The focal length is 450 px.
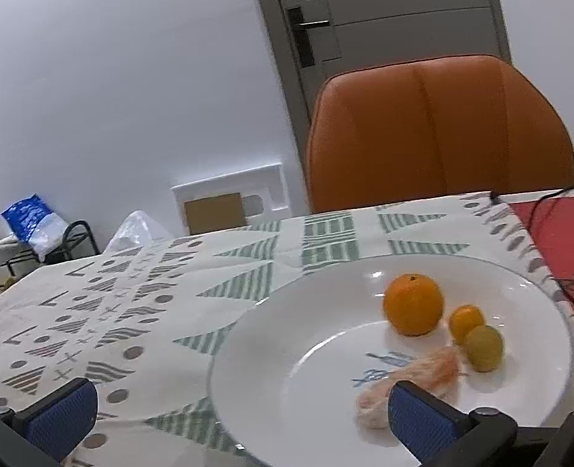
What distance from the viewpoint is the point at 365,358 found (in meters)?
0.286

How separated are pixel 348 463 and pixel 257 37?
1.644 meters

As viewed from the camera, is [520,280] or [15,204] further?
[15,204]

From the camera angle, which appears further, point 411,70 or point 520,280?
point 411,70

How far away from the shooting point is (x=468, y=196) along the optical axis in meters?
0.512

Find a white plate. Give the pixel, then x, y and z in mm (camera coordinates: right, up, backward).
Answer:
(289, 346), at (2, -75, -297)

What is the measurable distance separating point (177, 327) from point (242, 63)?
1.469m

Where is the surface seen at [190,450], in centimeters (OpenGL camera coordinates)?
(-5.5, -12.6, -24.1)

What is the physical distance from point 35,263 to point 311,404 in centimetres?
209.2

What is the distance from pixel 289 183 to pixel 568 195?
137.4 cm

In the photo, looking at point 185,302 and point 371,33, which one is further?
point 371,33

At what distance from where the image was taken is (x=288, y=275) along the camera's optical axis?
0.422 m

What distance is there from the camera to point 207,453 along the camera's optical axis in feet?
0.779

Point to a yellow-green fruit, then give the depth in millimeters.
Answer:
[483, 346], 239 millimeters

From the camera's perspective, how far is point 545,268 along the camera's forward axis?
0.987 ft

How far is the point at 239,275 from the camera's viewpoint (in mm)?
448

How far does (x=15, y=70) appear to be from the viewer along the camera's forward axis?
67.73 inches

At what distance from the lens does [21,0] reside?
62.70 inches

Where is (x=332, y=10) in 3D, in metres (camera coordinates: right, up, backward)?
(0.182, 0.823, -1.536)

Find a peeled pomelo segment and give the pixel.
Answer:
(416,381)

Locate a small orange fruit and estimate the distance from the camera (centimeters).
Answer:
[465,319], 26.3 centimeters
